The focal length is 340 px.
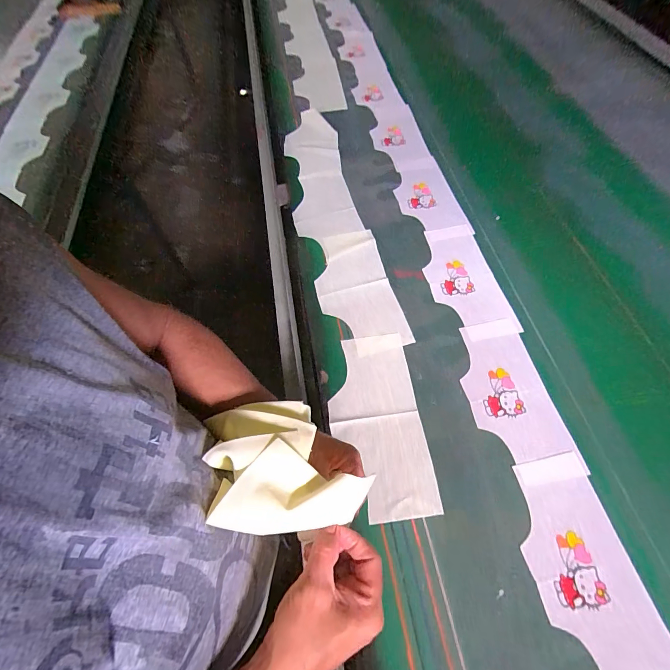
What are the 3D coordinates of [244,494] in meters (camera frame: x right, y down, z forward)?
(-0.083, 0.147, 0.310)

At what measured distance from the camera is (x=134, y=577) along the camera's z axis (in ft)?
0.854

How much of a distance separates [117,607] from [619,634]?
1.887 feet

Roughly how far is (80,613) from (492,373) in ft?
1.951

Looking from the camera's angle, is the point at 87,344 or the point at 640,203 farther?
the point at 640,203

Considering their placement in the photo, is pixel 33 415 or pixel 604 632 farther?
pixel 604 632

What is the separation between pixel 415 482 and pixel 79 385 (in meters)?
0.450

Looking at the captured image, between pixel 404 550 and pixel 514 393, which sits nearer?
pixel 404 550

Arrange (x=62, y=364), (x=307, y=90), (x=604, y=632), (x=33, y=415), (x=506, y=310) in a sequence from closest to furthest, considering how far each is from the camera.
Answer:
(x=33, y=415), (x=62, y=364), (x=604, y=632), (x=506, y=310), (x=307, y=90)

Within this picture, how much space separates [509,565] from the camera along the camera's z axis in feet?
1.510

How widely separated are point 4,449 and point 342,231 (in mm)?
713

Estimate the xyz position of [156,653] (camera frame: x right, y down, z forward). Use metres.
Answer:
(-0.139, 0.248, 0.262)

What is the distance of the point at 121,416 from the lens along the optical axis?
264 mm

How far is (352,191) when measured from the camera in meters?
0.876

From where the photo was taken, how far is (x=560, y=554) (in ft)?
1.530

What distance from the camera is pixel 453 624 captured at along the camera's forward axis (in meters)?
0.432

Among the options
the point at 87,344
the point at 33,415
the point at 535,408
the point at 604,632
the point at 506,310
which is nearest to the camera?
the point at 33,415

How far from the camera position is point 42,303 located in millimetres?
241

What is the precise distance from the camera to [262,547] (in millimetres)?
371

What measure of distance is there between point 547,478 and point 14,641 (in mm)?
596

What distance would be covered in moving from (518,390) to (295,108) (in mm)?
1045

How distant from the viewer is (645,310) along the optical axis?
0.710 metres

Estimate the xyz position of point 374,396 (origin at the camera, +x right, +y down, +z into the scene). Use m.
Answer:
(0.070, 0.108, 0.590)
